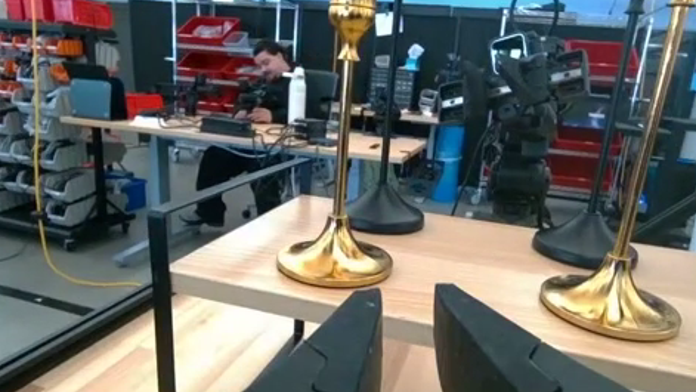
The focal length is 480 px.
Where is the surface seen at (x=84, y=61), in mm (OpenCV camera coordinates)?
(-1393, -710, 2625)

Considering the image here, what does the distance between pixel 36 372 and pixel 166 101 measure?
2.788 meters

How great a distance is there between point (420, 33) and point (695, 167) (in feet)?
8.681

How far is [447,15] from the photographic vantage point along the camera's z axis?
15.133ft

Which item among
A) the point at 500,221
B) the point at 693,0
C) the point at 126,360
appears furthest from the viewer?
the point at 500,221

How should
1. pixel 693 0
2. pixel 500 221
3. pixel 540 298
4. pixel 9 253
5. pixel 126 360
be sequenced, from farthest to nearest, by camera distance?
1. pixel 9 253
2. pixel 500 221
3. pixel 126 360
4. pixel 540 298
5. pixel 693 0

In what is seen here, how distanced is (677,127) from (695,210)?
10.813ft

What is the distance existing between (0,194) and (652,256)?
329.4 centimetres

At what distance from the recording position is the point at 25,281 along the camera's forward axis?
2.315 metres

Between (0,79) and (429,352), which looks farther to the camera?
(0,79)

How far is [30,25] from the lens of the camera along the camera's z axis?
98.16 inches

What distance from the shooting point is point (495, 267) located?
300mm

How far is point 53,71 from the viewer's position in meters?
2.536

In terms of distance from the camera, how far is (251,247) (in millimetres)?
302

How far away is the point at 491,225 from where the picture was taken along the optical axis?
1.263 feet

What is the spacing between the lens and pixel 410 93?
14.962 feet

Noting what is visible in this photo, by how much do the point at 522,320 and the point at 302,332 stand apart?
0.971 feet

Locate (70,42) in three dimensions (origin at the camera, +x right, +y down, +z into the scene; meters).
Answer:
(-1.430, -0.790, 2.559)

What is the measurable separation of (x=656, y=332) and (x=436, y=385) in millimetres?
219

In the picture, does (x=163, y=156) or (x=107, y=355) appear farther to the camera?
(x=163, y=156)

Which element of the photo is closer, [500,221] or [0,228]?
[500,221]

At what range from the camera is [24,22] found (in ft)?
8.211

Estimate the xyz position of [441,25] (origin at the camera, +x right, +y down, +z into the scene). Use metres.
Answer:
(0.899, -1.624, 4.642)
